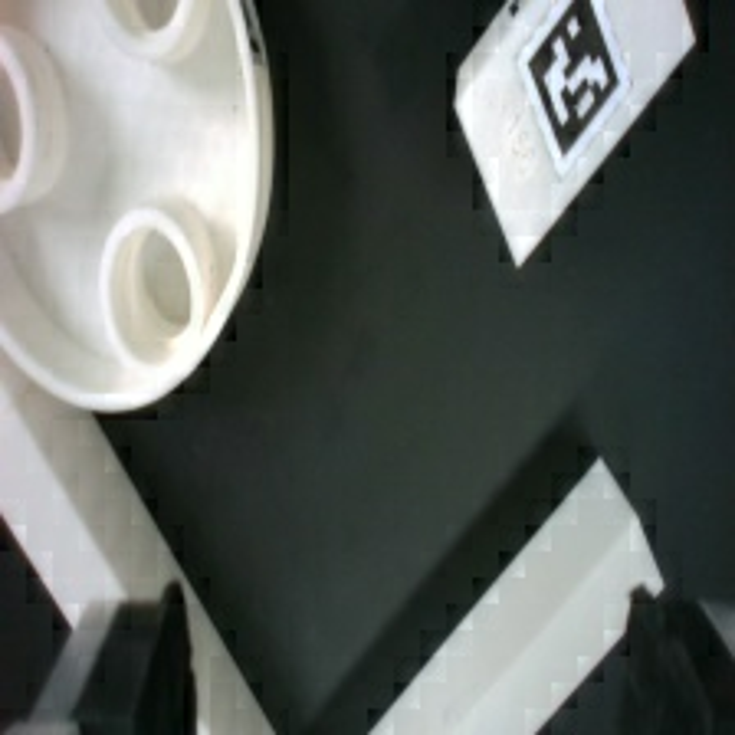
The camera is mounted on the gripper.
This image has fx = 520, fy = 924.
The estimated depth of pixel column 648, row 385 from the camera is 0.207 metres.
The estimated depth of pixel column 418, row 260 from the camera is 0.196 metres.
The estimated depth of pixel column 415, row 149 from the camera is 0.189 metres.
The estimated depth of pixel column 27, row 474 from the camera is 0.174 metres.
The estimated depth of pixel column 70, row 415 from the camera is 0.191 metres.
The estimated depth of pixel column 349, row 185 from the camera is 0.191 metres.
The camera is separated from pixel column 405, row 165 by 0.190 metres.
